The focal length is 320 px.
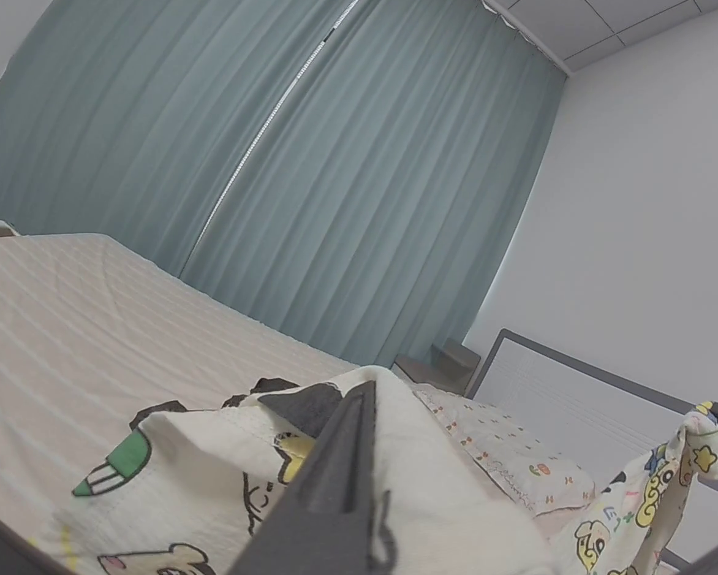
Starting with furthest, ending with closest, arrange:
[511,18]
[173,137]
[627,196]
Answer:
[511,18] > [173,137] > [627,196]

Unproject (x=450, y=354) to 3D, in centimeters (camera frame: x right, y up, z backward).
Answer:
(54.5, -41.2, -189.4)

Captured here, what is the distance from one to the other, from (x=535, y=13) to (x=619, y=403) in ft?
7.86

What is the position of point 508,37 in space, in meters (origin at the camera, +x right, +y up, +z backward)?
(1.089, 1.764, -1.680)

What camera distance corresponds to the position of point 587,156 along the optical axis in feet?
4.88

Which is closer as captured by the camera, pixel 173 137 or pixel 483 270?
pixel 173 137

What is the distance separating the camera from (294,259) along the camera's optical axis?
163.1cm

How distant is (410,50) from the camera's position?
1.54m

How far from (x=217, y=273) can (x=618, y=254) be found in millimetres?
1911

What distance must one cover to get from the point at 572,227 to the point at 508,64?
1.27 m

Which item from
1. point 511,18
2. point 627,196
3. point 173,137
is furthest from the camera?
point 511,18

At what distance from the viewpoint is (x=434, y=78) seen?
1.61 metres

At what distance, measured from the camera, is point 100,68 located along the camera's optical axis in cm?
118.5

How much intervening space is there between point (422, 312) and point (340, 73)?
1453mm

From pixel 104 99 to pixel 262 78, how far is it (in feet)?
2.95

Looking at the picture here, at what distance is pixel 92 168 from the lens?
4.298 feet

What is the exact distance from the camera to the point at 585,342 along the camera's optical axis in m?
1.19

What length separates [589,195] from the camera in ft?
4.63

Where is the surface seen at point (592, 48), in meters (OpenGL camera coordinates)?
(1.675, 1.622, -1.485)

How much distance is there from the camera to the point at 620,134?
4.212 feet

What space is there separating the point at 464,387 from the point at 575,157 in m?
1.53

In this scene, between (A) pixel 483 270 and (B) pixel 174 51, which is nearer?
(B) pixel 174 51
